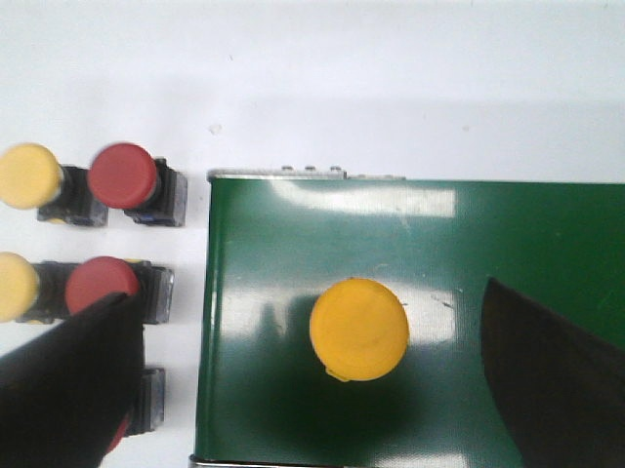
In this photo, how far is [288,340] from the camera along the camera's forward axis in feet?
0.830

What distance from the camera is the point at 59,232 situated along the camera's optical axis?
34.2 cm

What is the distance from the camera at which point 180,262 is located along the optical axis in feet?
1.091

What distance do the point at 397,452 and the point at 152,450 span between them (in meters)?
0.166

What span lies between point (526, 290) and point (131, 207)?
8.69 inches

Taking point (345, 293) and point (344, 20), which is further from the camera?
point (344, 20)

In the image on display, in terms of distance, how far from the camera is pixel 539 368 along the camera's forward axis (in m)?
0.082

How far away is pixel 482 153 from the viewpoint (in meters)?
0.332

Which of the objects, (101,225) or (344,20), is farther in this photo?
(344,20)

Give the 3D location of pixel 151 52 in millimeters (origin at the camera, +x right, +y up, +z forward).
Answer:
(-121, 121, 363)

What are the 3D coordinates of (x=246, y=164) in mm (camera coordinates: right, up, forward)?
(-47, 34, 340)

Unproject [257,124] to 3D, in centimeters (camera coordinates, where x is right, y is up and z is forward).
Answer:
(-4.0, 6.4, 34.5)

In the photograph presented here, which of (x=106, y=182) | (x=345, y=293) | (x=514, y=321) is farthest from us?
(x=106, y=182)

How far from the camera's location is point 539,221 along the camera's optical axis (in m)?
0.256

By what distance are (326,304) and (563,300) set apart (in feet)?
0.476

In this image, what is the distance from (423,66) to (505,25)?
0.222 feet

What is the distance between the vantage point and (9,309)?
265 mm

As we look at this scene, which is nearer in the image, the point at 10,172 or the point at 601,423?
the point at 601,423

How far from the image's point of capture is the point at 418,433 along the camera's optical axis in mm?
240

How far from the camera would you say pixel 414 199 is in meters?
0.262

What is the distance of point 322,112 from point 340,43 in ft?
0.184

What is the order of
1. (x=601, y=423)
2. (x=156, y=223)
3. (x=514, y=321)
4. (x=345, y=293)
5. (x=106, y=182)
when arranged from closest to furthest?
(x=601, y=423)
(x=514, y=321)
(x=345, y=293)
(x=106, y=182)
(x=156, y=223)

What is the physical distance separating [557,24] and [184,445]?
389 mm
